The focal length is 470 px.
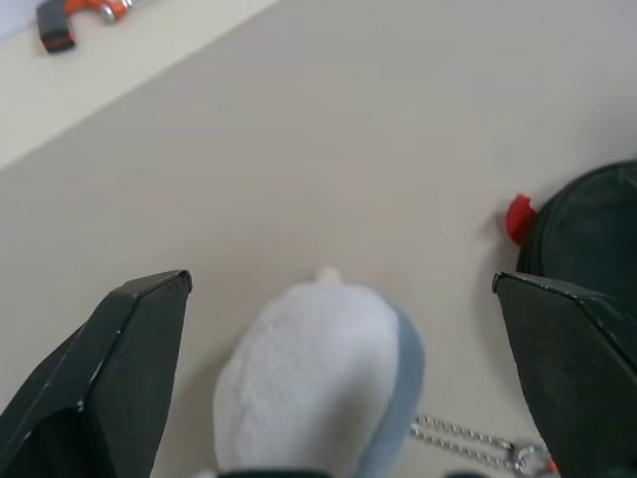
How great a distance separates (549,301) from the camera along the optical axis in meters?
0.09

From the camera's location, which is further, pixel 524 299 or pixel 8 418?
pixel 524 299

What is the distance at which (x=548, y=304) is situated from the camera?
0.280 feet

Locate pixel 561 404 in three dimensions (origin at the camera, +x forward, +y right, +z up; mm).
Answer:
(79, 41, -28)

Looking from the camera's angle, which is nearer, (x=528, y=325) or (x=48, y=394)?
(x=48, y=394)

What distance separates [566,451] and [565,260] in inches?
6.22

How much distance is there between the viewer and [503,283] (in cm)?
10.8

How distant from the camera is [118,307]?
72mm

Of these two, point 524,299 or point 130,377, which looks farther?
point 524,299

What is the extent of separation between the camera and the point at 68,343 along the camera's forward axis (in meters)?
0.07

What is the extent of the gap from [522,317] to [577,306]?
20mm

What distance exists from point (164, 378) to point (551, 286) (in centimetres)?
7.3

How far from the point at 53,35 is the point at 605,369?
1.672ft

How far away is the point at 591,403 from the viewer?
71 millimetres

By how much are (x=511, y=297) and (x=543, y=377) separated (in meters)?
0.02

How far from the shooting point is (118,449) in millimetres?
63

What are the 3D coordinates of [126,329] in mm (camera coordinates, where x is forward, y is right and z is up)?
(68, -29, -13)

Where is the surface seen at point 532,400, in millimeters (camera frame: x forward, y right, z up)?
(89, 41, -31)

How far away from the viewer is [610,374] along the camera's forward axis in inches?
2.64

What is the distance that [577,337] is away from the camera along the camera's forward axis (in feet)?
0.25
